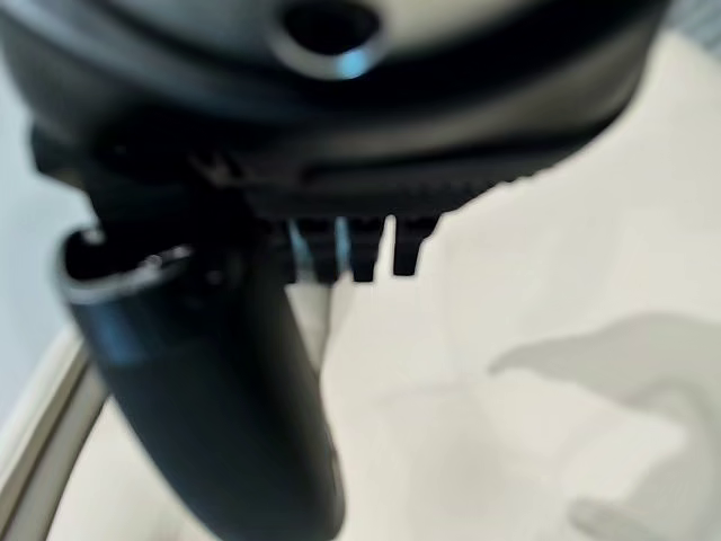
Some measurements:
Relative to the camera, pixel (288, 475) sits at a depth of 60 mm.
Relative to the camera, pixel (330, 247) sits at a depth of 122 mm.
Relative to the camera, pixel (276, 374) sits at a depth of 57 mm.
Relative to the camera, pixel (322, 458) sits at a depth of 66 mm.
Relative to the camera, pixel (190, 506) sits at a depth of 62 mm.
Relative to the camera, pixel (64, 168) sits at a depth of 49 mm.
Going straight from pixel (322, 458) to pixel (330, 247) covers 73 mm.
